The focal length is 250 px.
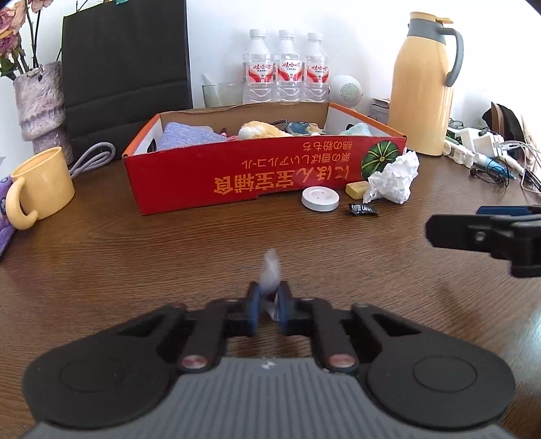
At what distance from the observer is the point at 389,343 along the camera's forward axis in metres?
0.063

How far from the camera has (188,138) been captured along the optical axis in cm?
32.2

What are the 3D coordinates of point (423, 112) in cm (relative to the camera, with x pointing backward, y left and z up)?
(-39.3, -30.2, 22.3)

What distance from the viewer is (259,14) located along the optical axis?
401mm

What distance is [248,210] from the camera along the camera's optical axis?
0.853ft

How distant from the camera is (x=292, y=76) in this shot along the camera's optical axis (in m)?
0.458

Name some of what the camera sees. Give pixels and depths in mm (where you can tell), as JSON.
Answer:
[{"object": "brown wood bench", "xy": [169, 257], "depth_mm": 204}, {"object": "small clear crinkly wrapper", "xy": [271, 270]}, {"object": "lavender cloth", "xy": [184, 136], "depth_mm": 324}, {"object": "yellow plush", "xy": [260, 130], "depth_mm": 283}]

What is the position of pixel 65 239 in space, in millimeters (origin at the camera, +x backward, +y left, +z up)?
(-217, 232, -15)

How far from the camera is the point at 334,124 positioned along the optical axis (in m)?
0.438

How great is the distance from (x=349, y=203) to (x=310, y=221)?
60 millimetres

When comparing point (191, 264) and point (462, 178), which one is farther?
point (462, 178)

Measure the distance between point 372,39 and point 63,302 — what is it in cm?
76.3

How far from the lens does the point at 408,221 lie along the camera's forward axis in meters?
0.249

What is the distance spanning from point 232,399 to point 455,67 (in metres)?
0.539

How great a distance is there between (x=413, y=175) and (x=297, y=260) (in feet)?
0.601

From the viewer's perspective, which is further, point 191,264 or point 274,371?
point 191,264

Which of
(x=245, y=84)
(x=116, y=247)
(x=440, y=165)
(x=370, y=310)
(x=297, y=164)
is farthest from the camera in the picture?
(x=245, y=84)

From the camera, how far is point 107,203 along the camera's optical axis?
0.911ft
